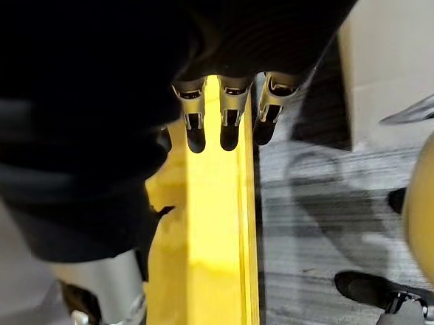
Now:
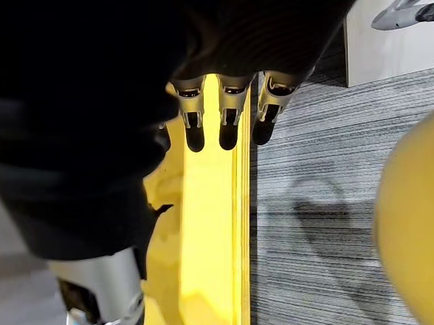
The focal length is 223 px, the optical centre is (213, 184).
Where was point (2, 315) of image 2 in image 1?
out of view
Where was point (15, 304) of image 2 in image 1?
out of view
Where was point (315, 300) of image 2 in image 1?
out of view
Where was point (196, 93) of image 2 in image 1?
on the gripper
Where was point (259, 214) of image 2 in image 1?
[268, 276]
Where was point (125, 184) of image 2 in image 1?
on the gripper
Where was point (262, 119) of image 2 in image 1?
on the gripper
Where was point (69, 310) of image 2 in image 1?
on the gripper
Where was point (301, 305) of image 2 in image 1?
out of view
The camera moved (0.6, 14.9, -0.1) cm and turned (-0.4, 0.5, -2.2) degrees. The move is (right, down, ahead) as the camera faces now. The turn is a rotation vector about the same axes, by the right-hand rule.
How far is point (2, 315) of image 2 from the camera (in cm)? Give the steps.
In image 1: out of view, so can't triangulate
Estimated depth ≈ 59.4 cm
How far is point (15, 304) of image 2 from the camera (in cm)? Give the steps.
In image 1: out of view, so can't triangulate
Estimated depth ≈ 62.1 cm
